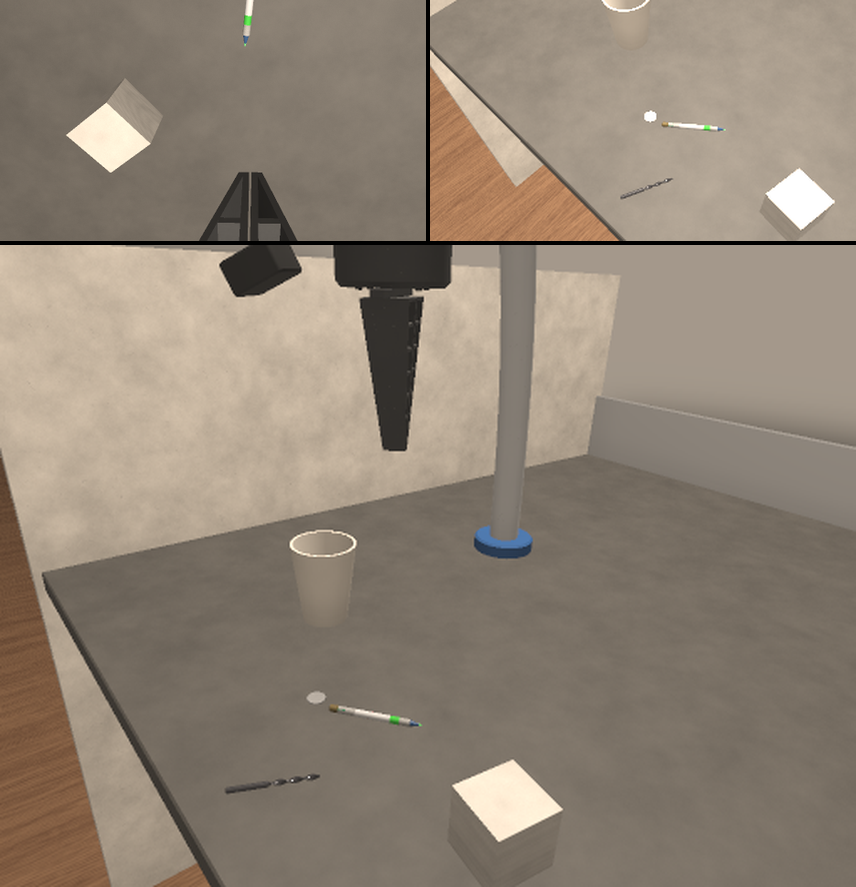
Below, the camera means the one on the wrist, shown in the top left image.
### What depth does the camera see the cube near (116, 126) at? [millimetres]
The cube near (116, 126) sits about 377 mm away.

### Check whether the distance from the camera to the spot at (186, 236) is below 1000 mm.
Yes.

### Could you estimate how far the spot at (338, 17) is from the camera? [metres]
The spot at (338, 17) sits about 0.358 m away.

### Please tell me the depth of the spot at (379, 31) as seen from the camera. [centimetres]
It's about 36.0 cm away.

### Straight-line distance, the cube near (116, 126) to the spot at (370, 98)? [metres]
Somewhere around 0.254 m.

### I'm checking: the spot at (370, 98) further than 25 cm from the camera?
Yes.

